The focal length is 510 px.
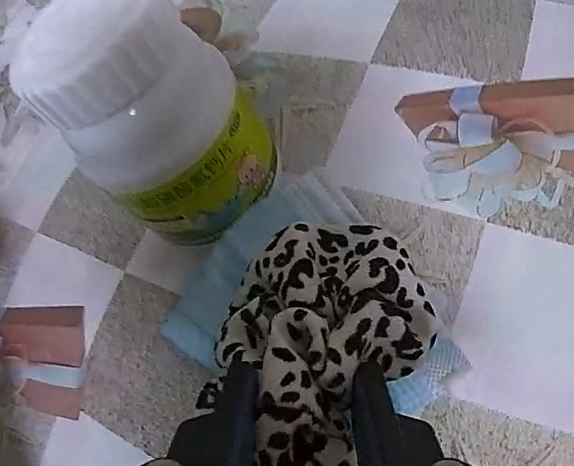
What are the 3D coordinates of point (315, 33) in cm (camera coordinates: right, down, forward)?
(1.4, -9.9, 23.5)

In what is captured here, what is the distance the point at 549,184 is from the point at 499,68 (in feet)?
0.195

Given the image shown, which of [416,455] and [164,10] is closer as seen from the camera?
[416,455]

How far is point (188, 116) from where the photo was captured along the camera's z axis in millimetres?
138

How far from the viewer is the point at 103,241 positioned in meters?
0.220

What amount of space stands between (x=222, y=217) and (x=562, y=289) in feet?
0.388

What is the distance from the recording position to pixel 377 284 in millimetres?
136

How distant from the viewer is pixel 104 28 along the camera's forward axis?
114 mm

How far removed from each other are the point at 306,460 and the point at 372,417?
1.17 inches

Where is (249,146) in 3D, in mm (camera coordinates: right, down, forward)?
(-13, -29, 165)

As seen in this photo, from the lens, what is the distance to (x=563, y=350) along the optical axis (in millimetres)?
141

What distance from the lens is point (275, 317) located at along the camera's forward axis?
0.414 feet

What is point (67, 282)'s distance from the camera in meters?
0.217

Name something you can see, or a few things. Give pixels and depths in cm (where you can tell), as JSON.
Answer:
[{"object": "leopard-print scrunchie", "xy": [323, 314], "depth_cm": 13.2}, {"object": "light blue folded cloth", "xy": [224, 298]}, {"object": "green label", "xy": [204, 182], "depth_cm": 15.6}]

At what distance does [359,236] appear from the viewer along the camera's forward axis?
0.145m

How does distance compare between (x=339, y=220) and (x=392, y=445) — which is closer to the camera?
(x=392, y=445)

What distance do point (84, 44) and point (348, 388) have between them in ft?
0.355

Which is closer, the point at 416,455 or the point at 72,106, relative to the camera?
the point at 416,455
